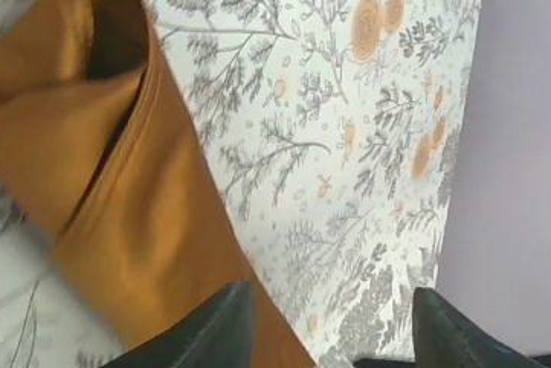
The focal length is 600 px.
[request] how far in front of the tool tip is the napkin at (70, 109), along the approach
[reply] 44 mm in the pointing direction.
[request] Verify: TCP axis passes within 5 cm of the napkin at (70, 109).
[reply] Nope
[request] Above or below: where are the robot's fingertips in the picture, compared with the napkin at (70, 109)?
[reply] In the picture, the robot's fingertips are below the napkin at (70, 109).
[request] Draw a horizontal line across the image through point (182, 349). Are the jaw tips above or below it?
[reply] The jaw tips appear above point (182, 349) in the image.
